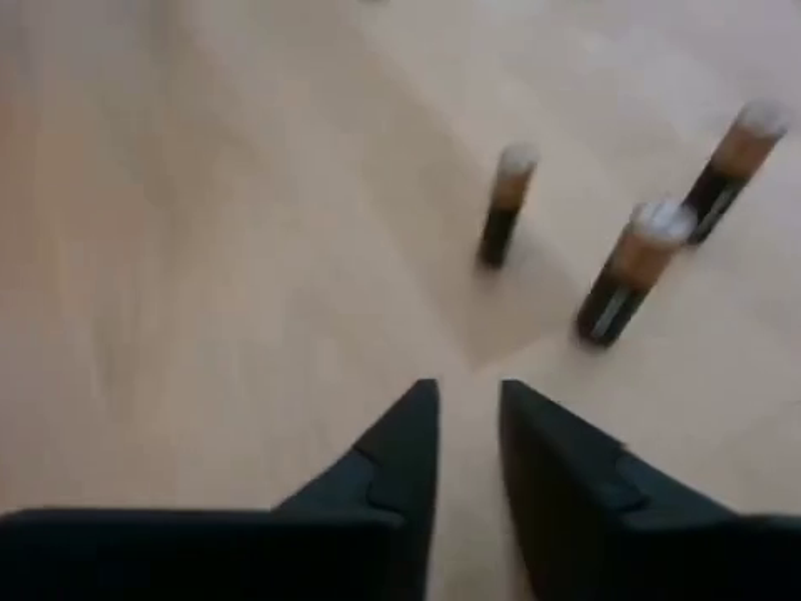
### Would the claim 'the small battery at (x=659, y=227) sits to the left of the copper-coloured battery at (x=519, y=159) from the camera's view' be a mistake?
Yes.

### If a robot wrongly reported which side of the copper-coloured battery at (x=519, y=159) the small battery at (x=659, y=227) is on, what did it report, left or right?
Left.

